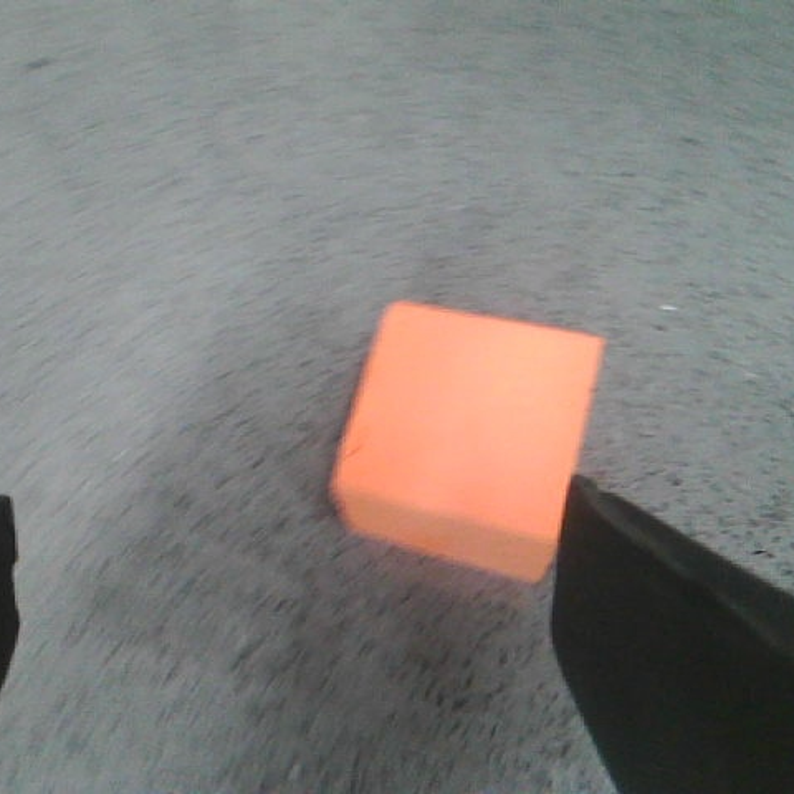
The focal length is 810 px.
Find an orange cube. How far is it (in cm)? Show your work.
Position in the image: (462, 442)
Endpoints: (352, 407), (576, 461)
Size in the image = sqrt((576 - 352)^2 + (461 - 407)^2) = 230 px
Physical size ≈ 6.2 cm
Distance = focal length * physical size / size in the image = 810 * 6.2 / 230 = 21.8 cm
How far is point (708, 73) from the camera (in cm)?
32.7
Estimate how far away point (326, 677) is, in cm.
26.2
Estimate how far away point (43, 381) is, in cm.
33.2
